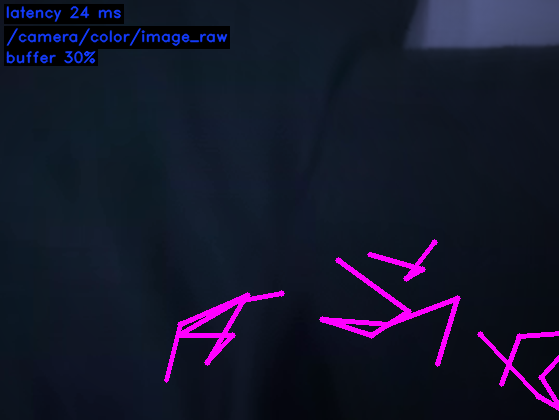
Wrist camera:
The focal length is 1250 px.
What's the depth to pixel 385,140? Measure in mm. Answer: 249
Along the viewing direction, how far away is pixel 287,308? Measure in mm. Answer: 252
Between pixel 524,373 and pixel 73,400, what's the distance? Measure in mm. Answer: 109
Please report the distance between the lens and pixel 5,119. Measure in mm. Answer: 317
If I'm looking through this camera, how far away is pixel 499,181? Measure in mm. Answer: 232
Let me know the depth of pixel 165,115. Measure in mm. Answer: 287
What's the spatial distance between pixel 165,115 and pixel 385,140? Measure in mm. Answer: 60
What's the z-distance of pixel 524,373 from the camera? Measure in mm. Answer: 220
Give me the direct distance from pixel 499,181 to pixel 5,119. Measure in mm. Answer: 139
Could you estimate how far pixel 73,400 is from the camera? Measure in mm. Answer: 281
